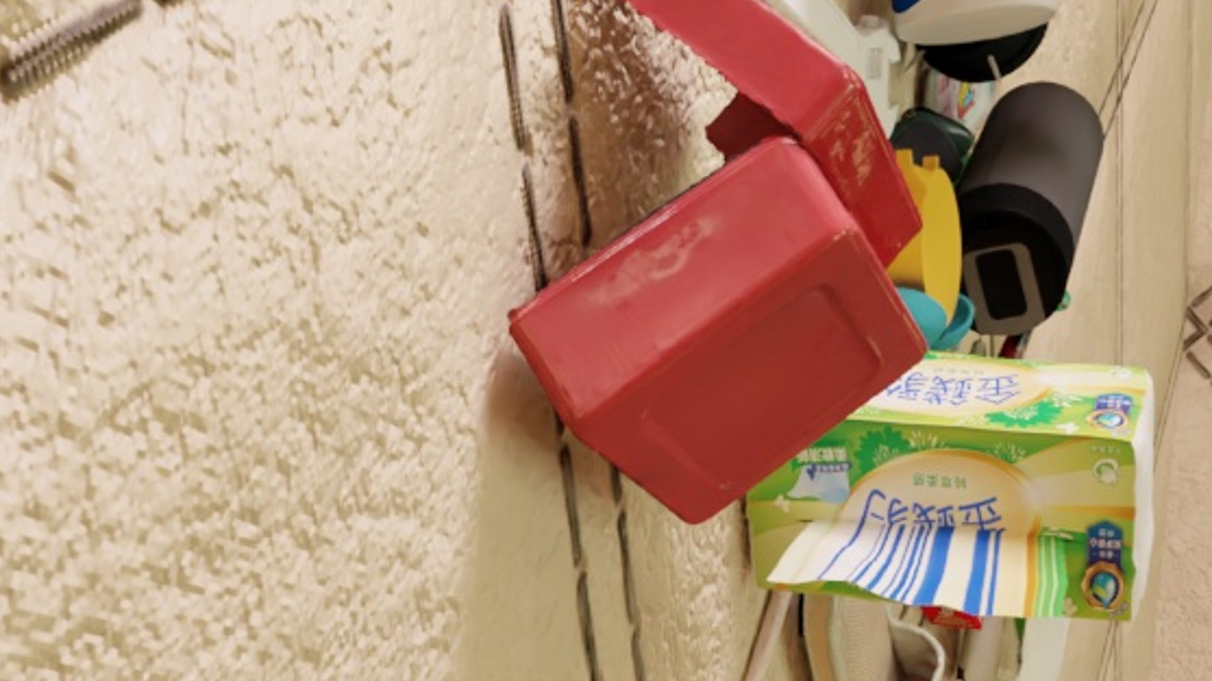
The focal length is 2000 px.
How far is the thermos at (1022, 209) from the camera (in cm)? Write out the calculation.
Edges: (1052, 81), (986, 336)
Real size parallel to the image plane: about 16.3 cm
Size in pixels = sqrt((1052 - 986)^2 + (336 - 81)^2) = 263 px
Distance = focal length * real size / size in pixels = 2000 * 16.3 / 263 = 124.0 cm
